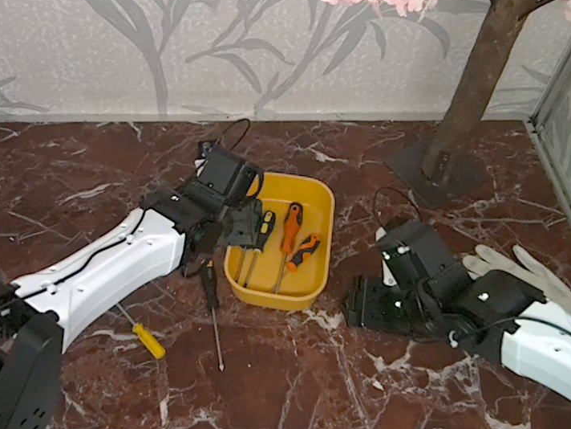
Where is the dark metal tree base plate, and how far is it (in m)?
(473, 181), 1.126 m
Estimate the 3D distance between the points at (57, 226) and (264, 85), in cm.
49.4
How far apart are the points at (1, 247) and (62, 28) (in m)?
0.415
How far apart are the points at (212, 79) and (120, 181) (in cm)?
27.5
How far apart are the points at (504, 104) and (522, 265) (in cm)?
39.4
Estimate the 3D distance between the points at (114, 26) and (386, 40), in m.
0.518
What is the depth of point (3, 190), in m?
1.120
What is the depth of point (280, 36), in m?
1.125
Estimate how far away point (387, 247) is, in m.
0.644
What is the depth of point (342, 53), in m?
1.158
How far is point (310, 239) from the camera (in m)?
1.020
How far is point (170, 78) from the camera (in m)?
1.194
